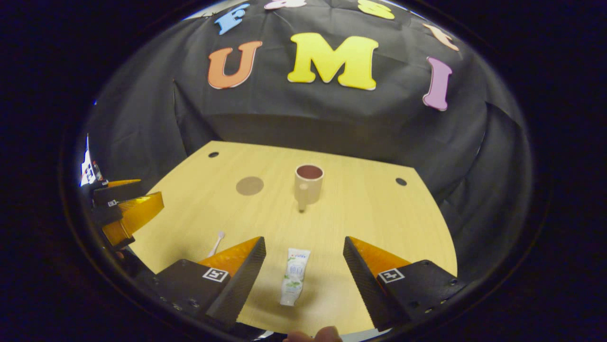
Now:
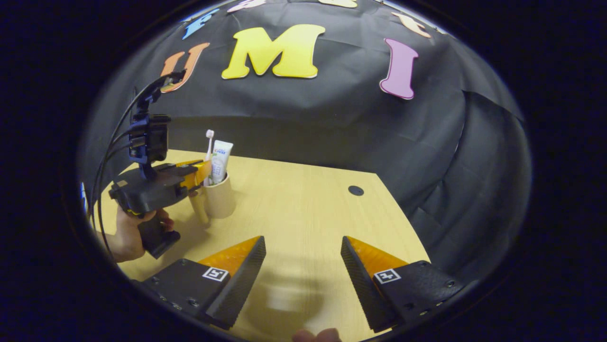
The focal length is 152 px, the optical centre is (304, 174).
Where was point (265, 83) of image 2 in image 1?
[330, 90]
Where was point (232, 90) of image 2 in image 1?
[300, 93]
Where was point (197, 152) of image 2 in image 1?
[263, 145]
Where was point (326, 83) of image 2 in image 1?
[382, 95]
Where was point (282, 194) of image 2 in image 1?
[352, 184]
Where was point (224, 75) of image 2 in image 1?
[290, 78]
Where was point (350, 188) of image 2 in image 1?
[396, 179]
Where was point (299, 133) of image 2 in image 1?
[360, 134]
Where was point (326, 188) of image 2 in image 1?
[381, 179]
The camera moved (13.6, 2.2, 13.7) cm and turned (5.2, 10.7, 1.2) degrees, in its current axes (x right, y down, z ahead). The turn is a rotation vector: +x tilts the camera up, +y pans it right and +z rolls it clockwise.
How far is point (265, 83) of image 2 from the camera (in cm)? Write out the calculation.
Same point in image 1: (330, 90)
Lens distortion: too large to triangulate
Estimated depth ≈ 41.9 cm
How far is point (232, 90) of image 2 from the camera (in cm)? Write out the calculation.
Same point in image 1: (300, 93)
Lens distortion: too large to triangulate
Estimated depth ≈ 42.6 cm
